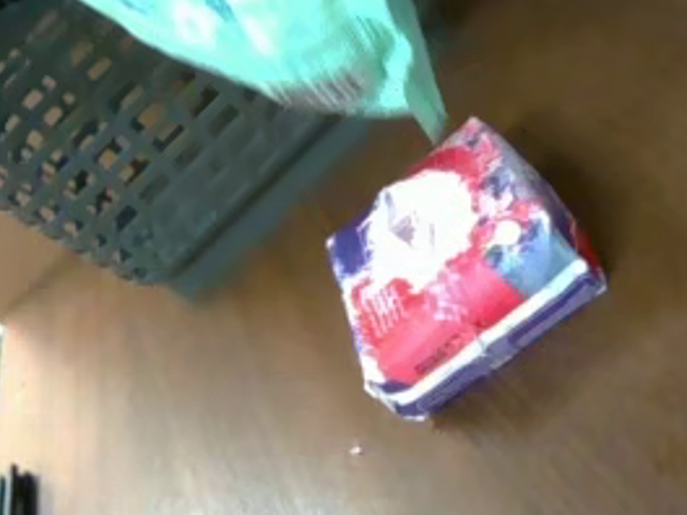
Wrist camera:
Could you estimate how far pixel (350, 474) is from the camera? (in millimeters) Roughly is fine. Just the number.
464
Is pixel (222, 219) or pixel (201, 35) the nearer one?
pixel (201, 35)
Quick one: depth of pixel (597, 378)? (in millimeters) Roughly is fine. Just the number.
392
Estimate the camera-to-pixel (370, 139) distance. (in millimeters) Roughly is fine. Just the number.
673
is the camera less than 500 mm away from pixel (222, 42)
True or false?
True.
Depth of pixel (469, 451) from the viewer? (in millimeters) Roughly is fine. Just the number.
418
